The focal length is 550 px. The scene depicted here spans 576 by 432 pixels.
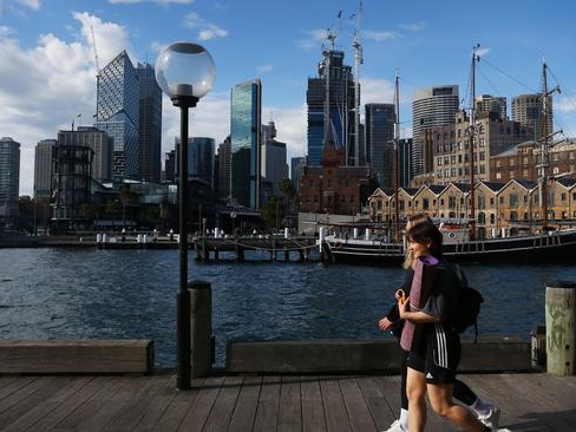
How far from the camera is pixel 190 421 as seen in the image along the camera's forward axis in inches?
215

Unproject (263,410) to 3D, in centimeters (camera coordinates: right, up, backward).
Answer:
(-26, -204, -581)

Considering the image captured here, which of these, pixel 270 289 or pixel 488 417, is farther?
pixel 270 289

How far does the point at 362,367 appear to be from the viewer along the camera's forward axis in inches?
277

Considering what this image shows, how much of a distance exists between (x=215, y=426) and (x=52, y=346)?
2803mm

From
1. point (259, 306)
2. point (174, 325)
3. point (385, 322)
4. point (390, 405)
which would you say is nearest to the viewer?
point (385, 322)

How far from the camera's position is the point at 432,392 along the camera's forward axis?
4355 millimetres

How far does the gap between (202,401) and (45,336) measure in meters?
16.1

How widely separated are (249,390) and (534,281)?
39.1 metres

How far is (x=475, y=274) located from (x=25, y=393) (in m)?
45.1

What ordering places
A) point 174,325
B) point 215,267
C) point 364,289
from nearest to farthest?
1. point 174,325
2. point 364,289
3. point 215,267

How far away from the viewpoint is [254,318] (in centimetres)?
2386

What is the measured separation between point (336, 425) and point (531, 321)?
19421 mm

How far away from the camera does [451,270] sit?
14.1 feet

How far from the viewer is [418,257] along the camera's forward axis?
442 cm

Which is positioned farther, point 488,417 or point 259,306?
point 259,306

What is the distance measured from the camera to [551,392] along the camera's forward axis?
630 cm

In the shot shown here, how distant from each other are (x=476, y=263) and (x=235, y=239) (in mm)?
29280

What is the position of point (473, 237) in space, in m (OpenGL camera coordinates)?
(21.98, -2.59, -65.31)

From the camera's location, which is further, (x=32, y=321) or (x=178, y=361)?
(x=32, y=321)

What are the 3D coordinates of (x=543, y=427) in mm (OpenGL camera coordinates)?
(2414, -2002, -5219)

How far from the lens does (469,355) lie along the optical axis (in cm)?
709

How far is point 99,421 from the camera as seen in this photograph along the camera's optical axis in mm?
5441
